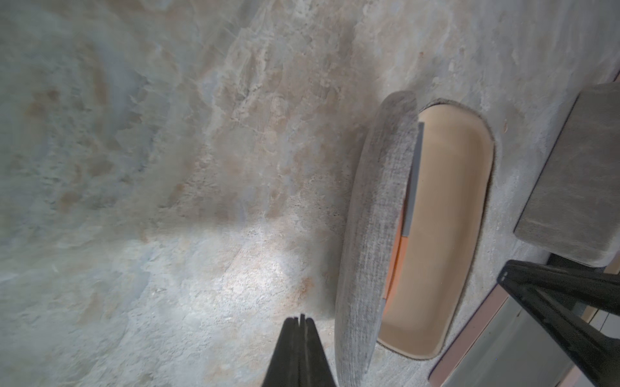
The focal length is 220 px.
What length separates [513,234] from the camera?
0.827 feet

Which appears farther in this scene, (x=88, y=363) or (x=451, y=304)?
(x=451, y=304)

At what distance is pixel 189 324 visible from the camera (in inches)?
4.82

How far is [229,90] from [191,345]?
5.24 inches

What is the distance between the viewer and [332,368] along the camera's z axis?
184 millimetres

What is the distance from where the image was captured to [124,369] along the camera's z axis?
4.54 inches

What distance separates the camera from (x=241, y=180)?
0.365 feet

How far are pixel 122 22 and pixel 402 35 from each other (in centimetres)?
13.3

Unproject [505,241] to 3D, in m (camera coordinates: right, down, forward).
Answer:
(0.233, 0.043, 0.248)

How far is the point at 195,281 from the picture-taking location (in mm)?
117

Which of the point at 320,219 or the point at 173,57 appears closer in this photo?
the point at 173,57

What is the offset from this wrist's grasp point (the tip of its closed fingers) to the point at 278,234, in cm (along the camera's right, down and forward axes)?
(-1.4, -3.2, 3.3)

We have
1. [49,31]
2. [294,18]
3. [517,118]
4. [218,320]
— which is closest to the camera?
[49,31]

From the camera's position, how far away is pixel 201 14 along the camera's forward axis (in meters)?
0.087

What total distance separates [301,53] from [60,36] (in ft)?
0.292

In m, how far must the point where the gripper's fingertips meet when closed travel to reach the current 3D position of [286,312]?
0.057

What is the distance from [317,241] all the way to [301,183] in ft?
0.127

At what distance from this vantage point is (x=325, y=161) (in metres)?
0.127

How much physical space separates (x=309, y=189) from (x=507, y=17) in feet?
0.593

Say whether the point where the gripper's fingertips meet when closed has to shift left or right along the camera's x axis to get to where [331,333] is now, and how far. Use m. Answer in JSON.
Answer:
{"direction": "right", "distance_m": 0.023}

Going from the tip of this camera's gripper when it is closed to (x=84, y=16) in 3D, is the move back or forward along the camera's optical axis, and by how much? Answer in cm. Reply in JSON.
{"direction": "back", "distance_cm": 2.0}

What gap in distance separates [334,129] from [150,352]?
6.04 inches

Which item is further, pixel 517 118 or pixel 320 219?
pixel 517 118

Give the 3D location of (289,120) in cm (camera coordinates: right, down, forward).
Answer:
(-0.7, -3.9, 11.2)

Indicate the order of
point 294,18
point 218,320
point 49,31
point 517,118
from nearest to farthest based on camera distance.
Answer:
1. point 49,31
2. point 294,18
3. point 218,320
4. point 517,118

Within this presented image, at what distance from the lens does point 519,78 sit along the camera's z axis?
0.175 m

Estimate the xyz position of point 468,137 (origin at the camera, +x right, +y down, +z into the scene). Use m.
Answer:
(0.095, -0.034, 0.124)
